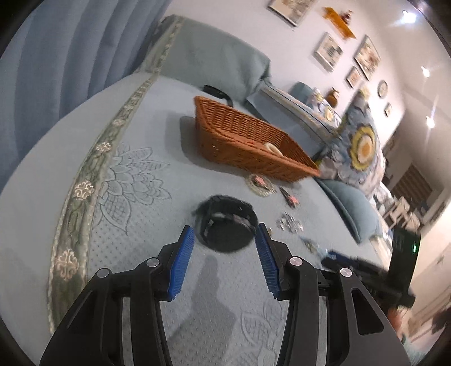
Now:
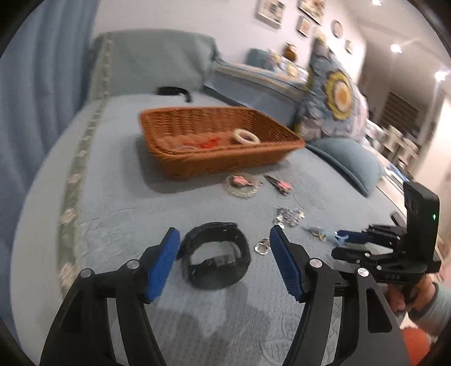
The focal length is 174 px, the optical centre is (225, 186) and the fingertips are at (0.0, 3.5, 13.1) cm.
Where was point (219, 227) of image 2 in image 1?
[237, 203]
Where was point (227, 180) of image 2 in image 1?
[249, 176]
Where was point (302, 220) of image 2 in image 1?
[300, 231]
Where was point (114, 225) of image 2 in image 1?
[146, 169]
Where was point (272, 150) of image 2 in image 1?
[294, 167]
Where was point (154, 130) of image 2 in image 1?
[205, 113]
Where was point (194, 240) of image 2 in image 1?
[216, 202]
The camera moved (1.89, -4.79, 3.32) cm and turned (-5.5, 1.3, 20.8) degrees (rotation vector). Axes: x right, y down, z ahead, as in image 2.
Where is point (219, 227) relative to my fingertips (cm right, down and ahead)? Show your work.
In image 1: (237, 203)
Lens distortion: small
Corrected for the turn = (237, 203) rotated by (5.5, -1.3, -20.8) degrees = (235, 182)
Disparity in y = 182 - 227 = -45 px
Pixels from centre = 182 - 186 = -4 px
Depth = (focal length * move down - pixels from centre * move ahead) / disparity = (174 * (-4.79) - (-4) * 3.32) / (-45) = (-833.46 - (-13.28)) / (-45) = -820.18 / (-45) = 18.2 cm
Right of the camera ~ -0.6 cm
Down from the camera ~ 4.5 cm
Offset = (right, down, depth) - fingertips = (-0.6, 4.5, 18.2) - (0.0, 3.5, 13.1) = (-0.6, 1.0, 5.1) cm
Would closing now pinch that exact spot? no
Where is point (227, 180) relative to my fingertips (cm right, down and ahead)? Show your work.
In image 1: (249, 176)
Lens distortion: small
Corrected for the turn = (249, 176) rotated by (5.5, -1.3, -20.8) degrees = (237, 152)
Disparity in y = 152 - 180 = -28 px
Pixels from centre = 152 - 186 = -34 px
Depth = (focal length * move down - pixels from centre * move ahead) / disparity = (174 * (-4.79) - (-34) * 3.32) / (-28) = (-833.46 - (-112.88)) / (-28) = -720.58 / (-28) = 25.7 cm
Right of the camera = (x - centre x) * depth / focal length = (227 - 225) * 25.7 / 174 = 0.3 cm
Down from the camera = (y - centre y) * depth / focal length = (180 - 186) * 25.7 / 174 = -0.9 cm
Offset = (right, down, depth) - fingertips = (0.3, -0.9, 25.7) - (0.0, 3.5, 13.1) = (0.3, -4.4, 12.6) cm
Would closing now pinch that exact spot? no
